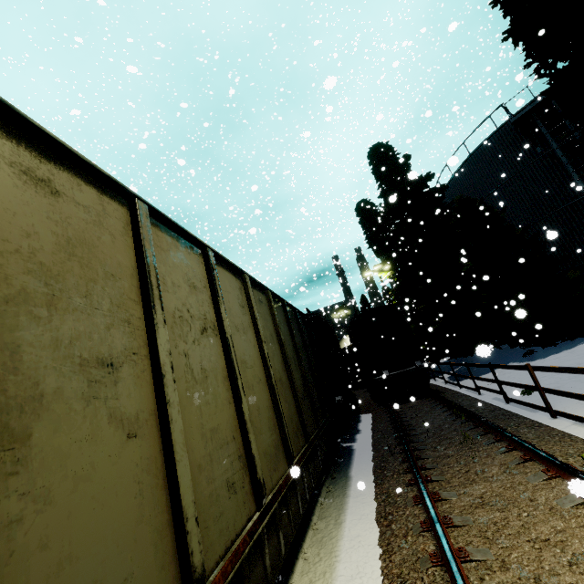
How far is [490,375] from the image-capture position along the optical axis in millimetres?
14359

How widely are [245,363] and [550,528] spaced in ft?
13.9

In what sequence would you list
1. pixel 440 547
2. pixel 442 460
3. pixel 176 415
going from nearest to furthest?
pixel 176 415 < pixel 440 547 < pixel 442 460

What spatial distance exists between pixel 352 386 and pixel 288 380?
3132 centimetres

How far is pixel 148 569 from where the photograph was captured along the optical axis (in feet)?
5.07

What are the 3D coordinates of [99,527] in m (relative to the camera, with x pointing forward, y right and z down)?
(1.38, -0.91, 1.12)

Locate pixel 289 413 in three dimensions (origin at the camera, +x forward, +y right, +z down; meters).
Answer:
(4.66, -0.04, 1.94)

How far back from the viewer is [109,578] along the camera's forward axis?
1.36 meters

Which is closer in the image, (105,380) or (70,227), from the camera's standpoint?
(105,380)

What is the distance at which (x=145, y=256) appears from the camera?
2309 millimetres

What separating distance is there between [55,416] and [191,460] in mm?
1075

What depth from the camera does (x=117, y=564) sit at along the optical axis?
1407 mm

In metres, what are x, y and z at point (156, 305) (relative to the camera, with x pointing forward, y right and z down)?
(2.23, -1.04, 0.10)

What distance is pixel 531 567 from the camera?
122 inches

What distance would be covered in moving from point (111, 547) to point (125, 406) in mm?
657

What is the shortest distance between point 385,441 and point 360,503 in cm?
387

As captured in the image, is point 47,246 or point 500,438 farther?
point 500,438

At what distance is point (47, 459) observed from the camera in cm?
128

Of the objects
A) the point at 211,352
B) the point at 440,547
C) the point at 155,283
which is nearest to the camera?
the point at 155,283

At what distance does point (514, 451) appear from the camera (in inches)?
230

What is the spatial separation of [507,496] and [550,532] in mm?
985

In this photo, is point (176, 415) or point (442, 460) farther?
point (442, 460)

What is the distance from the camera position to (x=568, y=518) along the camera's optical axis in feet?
11.9
